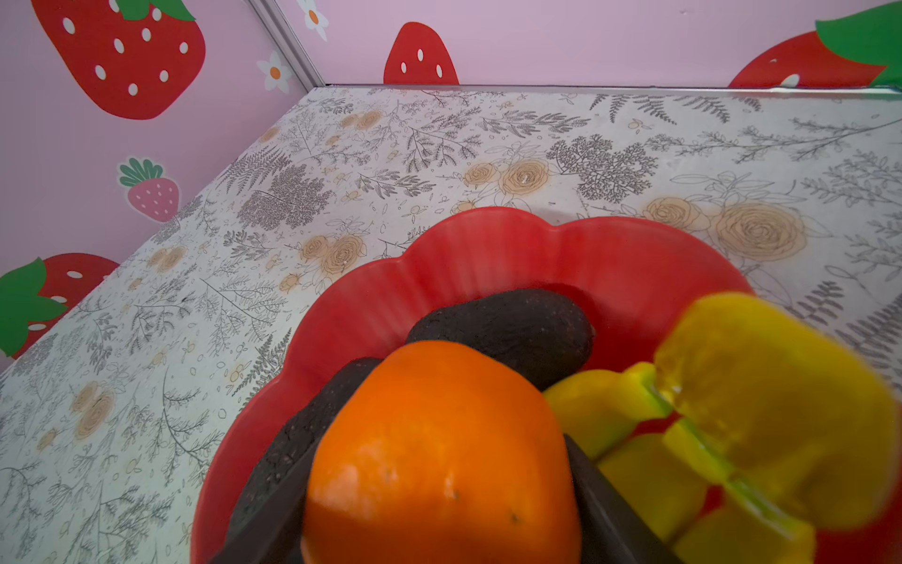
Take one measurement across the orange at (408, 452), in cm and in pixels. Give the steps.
True span ≈ 5.9 cm
Endpoints: (316, 452), (566, 452)
Span in the image = 566 - 316 = 250 px
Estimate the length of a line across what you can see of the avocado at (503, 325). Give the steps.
True span ≈ 6.6 cm
Endpoints: (449, 306), (589, 356)
Span in the image = √((589 - 449)² + (356 - 306)²) = 149 px
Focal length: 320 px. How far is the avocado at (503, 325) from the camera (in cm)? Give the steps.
Distance = focal length × true span / span in the image = 320 × 6.6 / 149 = 14.2 cm
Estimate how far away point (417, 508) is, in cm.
6.2
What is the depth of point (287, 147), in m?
0.470
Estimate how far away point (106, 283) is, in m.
0.436
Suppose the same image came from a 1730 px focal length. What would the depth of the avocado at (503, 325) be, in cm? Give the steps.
Distance = focal length × true span / span in the image = 1730 × 6.6 / 149 = 76.6 cm
